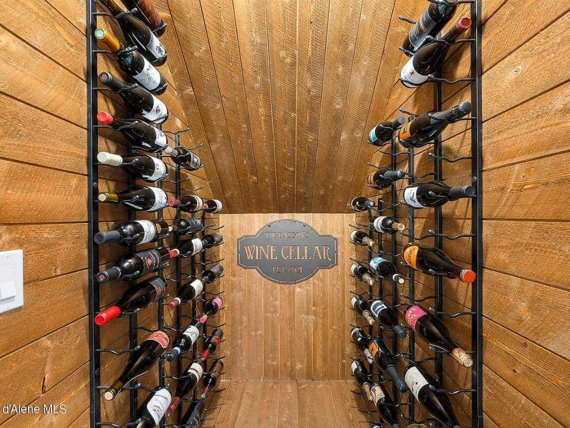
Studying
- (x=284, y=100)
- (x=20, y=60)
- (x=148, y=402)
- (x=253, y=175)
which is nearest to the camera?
(x=20, y=60)

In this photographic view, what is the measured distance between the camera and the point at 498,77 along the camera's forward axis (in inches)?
31.4

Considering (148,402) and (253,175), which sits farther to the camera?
(253,175)

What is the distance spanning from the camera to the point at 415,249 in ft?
3.52

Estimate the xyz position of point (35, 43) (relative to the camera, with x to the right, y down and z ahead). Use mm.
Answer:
(-650, -443, 689)

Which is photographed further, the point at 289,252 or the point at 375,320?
the point at 289,252

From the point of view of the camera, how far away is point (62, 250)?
764 mm

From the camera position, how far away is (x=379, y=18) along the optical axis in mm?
1301

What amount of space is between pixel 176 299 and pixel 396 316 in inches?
45.7

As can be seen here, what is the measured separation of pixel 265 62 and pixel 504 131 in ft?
3.84

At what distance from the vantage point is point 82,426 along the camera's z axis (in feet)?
2.76

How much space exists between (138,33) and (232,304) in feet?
6.29

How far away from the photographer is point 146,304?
1.06 m

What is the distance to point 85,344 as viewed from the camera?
33.5 inches

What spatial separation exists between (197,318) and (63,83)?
143 centimetres

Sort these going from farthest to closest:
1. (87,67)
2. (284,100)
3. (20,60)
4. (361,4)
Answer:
(284,100) > (361,4) > (87,67) > (20,60)

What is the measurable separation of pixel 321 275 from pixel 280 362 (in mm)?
797

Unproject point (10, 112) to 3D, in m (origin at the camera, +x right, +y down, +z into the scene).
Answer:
(-0.65, -0.24, 0.62)

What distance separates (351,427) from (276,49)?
7.59 ft

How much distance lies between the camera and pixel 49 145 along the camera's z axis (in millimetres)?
727

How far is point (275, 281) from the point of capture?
7.41 feet

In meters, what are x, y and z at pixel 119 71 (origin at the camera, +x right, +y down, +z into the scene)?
(-0.63, -0.54, 1.00)
